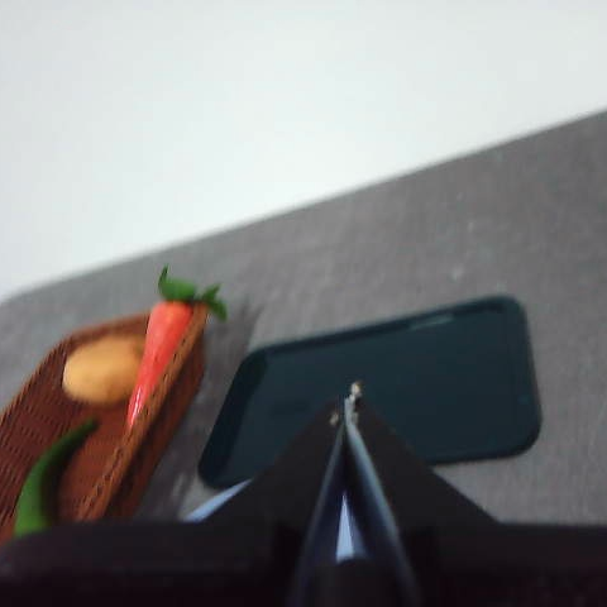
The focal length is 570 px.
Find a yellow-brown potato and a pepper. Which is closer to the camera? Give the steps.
Yellow-brown potato: pixel (100, 369), depth: about 52.6 cm
Pepper: pixel (36, 511), depth: about 45.8 cm
Comparison: 45.8 < 52.6
Closer to the camera: pepper
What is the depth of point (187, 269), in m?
0.79
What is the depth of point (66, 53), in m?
0.72
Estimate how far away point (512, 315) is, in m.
0.46
